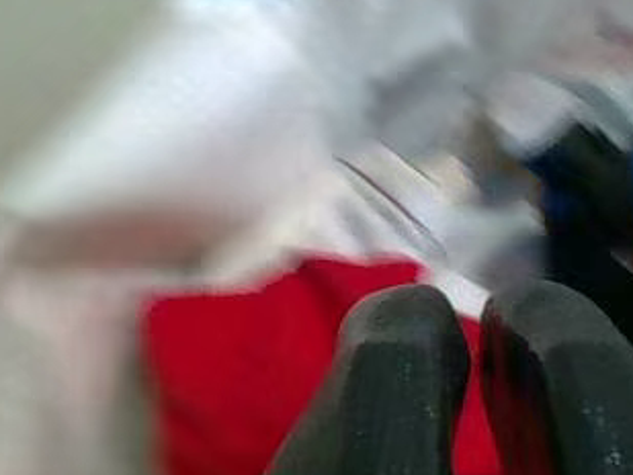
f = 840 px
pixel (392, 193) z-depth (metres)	0.25
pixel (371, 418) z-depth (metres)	0.07
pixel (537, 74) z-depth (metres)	0.30
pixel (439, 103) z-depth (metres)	0.29
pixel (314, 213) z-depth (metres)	0.24
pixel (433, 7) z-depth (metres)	0.27
